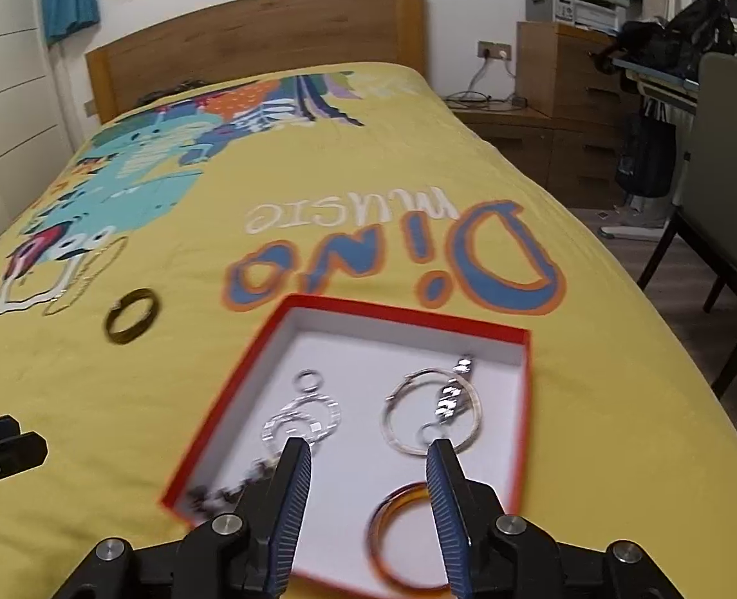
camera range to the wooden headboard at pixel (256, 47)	142.7 cm
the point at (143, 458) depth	25.0 cm
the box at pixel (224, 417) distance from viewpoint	25.9 cm
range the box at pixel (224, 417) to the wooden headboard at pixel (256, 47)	171.1 cm
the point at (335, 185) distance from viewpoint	60.5 cm
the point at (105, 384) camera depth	31.1 cm
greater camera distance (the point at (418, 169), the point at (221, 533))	the point at (418, 169)
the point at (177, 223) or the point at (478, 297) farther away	the point at (177, 223)
